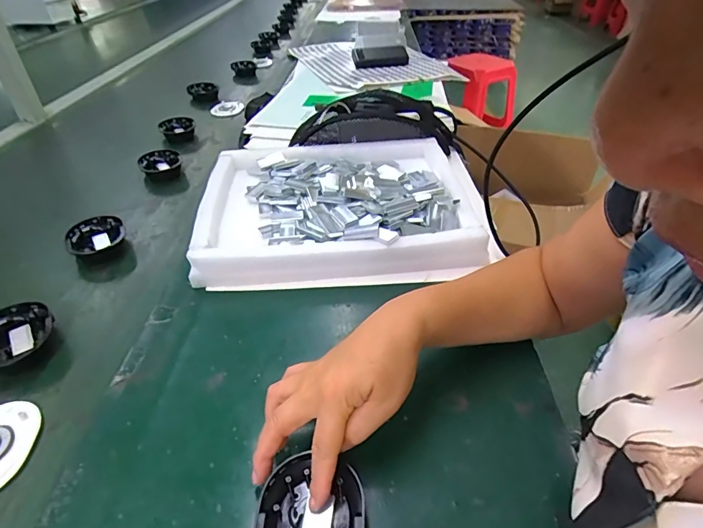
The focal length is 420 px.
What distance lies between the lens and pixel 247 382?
0.396 m

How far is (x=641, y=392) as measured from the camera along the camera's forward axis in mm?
211

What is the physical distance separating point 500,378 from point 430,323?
0.111 metres

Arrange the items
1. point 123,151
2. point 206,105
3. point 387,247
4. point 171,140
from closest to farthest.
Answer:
point 387,247 → point 171,140 → point 206,105 → point 123,151

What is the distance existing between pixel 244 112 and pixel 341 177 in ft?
1.572

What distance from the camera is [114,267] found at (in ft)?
1.762

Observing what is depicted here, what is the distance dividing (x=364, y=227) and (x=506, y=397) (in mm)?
246

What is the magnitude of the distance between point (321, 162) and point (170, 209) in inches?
9.65

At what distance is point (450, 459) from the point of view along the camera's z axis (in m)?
0.337

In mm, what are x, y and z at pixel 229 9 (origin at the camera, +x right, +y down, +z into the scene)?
(-612, -1272, 2095)

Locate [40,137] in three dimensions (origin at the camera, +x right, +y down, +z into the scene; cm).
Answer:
(-68.4, -27.9, 92.2)

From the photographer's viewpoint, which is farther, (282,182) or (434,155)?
(434,155)

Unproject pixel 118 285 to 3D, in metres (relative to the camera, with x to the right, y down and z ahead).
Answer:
(-0.289, 0.026, 0.518)

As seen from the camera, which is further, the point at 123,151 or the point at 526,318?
the point at 123,151

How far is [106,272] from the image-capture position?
1.740 ft

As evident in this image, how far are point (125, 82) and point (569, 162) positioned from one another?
1433 millimetres

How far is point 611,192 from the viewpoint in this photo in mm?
305

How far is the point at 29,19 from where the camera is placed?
61.55 inches

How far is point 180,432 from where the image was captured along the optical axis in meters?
0.358

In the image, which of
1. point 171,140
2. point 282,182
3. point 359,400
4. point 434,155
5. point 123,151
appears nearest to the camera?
point 359,400

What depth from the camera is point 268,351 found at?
42.3 cm

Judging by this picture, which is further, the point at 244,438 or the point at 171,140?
the point at 171,140

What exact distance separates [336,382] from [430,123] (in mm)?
584
